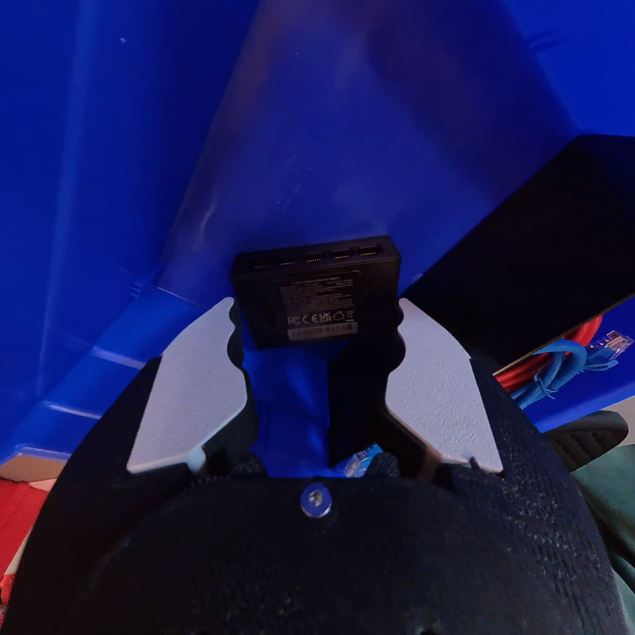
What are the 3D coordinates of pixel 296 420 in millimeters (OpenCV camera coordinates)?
(-13, 63, 162)

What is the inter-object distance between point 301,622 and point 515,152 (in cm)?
17.1

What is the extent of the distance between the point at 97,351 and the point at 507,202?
0.680ft

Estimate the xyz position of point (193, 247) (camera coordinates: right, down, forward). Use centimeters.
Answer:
(-6.7, -3.8, 14.5)

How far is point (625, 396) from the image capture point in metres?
0.171

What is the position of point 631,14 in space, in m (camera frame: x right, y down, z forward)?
(0.080, -0.078, 0.068)

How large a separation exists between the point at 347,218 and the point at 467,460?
11.6 cm

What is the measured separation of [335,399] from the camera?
0.182 metres

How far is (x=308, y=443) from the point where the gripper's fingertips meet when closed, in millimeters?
85

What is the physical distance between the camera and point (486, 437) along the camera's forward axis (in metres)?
0.065

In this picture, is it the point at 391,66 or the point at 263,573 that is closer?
the point at 263,573

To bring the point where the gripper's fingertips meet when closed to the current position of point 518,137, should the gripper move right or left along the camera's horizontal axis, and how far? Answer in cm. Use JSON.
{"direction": "right", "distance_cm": 8.9}

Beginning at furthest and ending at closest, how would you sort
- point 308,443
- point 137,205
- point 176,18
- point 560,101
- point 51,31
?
point 308,443
point 560,101
point 137,205
point 176,18
point 51,31

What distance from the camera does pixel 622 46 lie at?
7.6 cm

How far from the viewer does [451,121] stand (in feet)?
0.370

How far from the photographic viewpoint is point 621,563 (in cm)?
30.8

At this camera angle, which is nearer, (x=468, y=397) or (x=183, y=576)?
(x=183, y=576)

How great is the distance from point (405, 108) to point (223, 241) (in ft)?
0.339

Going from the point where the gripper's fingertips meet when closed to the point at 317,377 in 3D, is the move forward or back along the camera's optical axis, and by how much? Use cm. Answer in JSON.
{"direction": "forward", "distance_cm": 5.0}

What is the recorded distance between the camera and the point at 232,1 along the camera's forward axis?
0.250 ft

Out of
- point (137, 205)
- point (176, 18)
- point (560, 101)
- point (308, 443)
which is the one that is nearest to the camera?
point (176, 18)

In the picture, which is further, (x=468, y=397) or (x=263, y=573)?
(x=468, y=397)

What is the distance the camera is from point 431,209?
0.137 meters

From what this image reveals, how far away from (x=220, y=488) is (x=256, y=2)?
0.141 m

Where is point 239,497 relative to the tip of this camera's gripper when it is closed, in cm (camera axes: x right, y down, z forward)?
(-1.4, 4.3, -9.4)

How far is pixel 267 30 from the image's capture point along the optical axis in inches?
3.68

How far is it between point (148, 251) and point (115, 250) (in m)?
0.034
